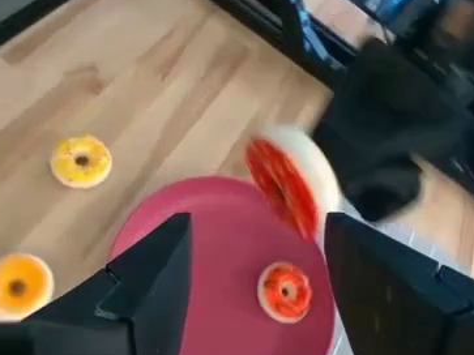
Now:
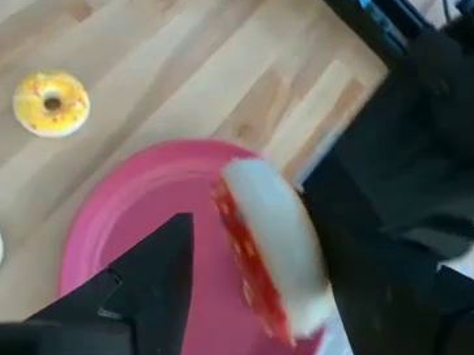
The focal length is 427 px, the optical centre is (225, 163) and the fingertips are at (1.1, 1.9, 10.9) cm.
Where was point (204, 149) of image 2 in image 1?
[211, 185]
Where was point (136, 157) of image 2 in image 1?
[156, 196]
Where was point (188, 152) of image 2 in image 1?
[198, 188]
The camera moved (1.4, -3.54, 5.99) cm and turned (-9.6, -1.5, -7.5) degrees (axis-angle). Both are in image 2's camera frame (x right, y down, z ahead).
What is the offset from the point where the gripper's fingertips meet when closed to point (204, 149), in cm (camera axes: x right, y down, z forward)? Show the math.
Match in image 1: (211, 185)
Lens distortion: small
Corrected for the turn = (211, 185) rotated by (9.6, 1.5, 7.5) degrees = (224, 112)
Shift in y = 112 − 149 = -37 px
Pixels from centre = 112 − 163 = -51 px
Depth = (focal length × move down − pixels from centre × move ahead) / shift = (427 × (-3.54) − (-51) × 5.99) / (-37) = (-1511.58 − (-305.49)) / (-37) = -1206.09 / (-37) = 32.6 cm
Right of the camera = (x − centre x) × depth / focal length = (204 − 225) × 32.6 / 427 = -1.6 cm
Down from the camera = (y − centre y) × depth / focal length = (149 − 163) × 32.6 / 427 = -1.1 cm
From the fingertips = (right, down, depth) − fingertips = (-1.6, -1.1, 32.6) − (1.1, 1.9, 10.9) = (-2.7, -3.0, 21.7) cm
Between the fingers? no
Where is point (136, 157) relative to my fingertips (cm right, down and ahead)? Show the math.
Match in image 1: (156, 196)
Lens distortion: small
Corrected for the turn = (156, 196) rotated by (9.6, 1.5, 7.5) degrees = (168, 116)
Shift in y = 116 − 157 = -41 px
Pixels from centre = 116 − 163 = -47 px
Depth = (focal length × move down − pixels from centre × move ahead) / shift = (427 × (-3.54) − (-47) × 5.99) / (-41) = (-1511.58 − (-281.53)) / (-41) = -1230.05 / (-41) = 30.0 cm
Right of the camera = (x − centre x) × depth / focal length = (136 − 225) × 30.0 / 427 = -6.3 cm
Down from the camera = (y − centre y) × depth / focal length = (157 − 163) × 30.0 / 427 = -0.4 cm
From the fingertips = (right, down, depth) − fingertips = (-6.3, -0.4, 30.0) − (1.1, 1.9, 10.9) = (-7.4, -2.3, 19.1) cm
Between the fingers? no
